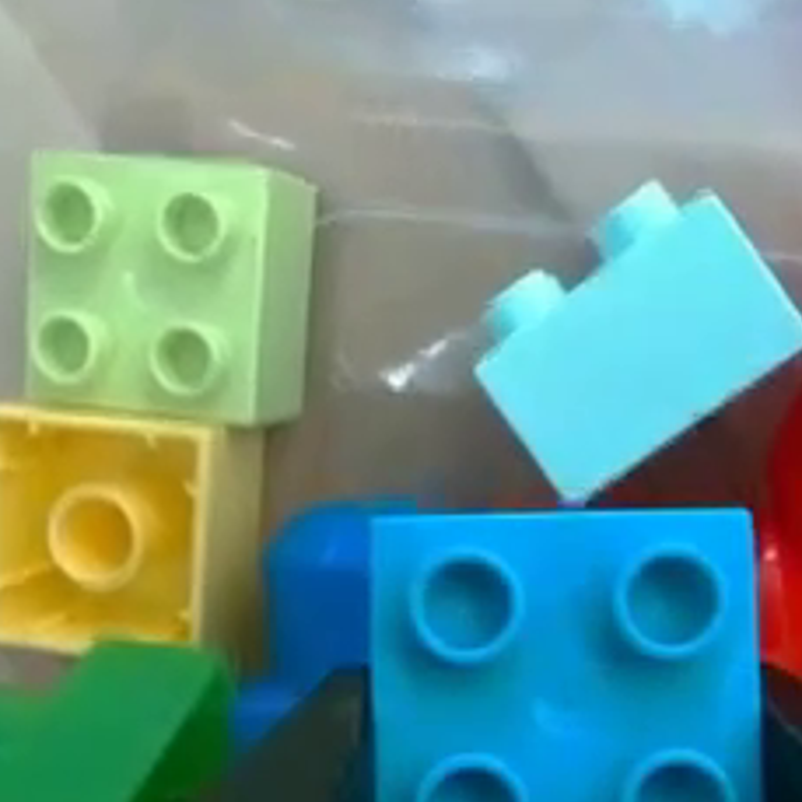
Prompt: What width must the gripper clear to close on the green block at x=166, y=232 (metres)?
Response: about 0.035 metres

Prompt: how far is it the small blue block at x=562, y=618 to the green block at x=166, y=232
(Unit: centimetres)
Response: about 7.7 centimetres

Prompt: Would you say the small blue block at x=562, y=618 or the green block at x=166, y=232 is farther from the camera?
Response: the green block

